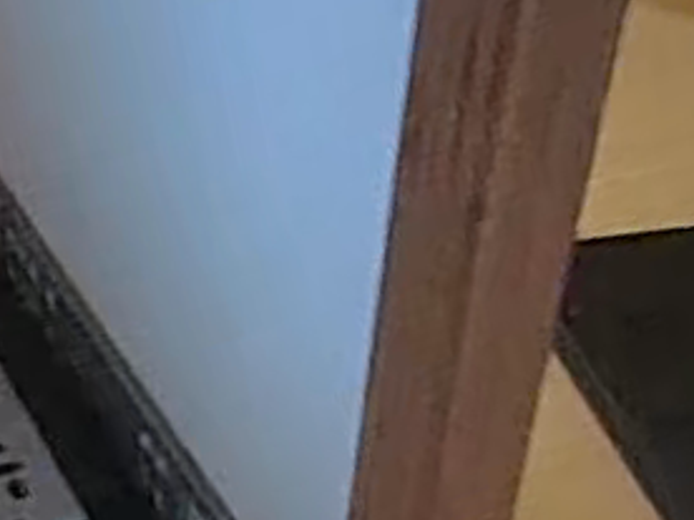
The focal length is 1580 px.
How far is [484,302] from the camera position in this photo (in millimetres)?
283

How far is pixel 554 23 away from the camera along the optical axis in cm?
25.3

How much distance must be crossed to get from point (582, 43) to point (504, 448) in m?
0.090

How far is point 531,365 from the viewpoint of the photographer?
0.978 ft

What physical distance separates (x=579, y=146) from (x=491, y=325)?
0.038 metres

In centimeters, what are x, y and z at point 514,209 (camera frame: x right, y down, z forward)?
(2.9, -0.9, 27.3)

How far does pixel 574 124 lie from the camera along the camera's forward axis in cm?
26.7

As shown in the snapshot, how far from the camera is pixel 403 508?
30.6 centimetres

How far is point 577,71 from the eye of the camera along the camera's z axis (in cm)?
26.1

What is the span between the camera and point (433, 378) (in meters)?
0.289

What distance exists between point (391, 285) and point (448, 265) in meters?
0.012

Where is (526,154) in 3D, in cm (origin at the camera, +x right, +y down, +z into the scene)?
(3.0, -1.8, 26.8)

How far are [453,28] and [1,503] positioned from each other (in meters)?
0.192

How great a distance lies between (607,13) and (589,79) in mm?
11

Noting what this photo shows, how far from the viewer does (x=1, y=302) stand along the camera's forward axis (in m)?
0.455

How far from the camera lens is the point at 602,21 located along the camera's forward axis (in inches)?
10.09

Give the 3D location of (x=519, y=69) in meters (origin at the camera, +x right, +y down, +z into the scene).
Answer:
(0.027, -0.030, 0.257)

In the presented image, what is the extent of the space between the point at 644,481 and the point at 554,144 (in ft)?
0.647
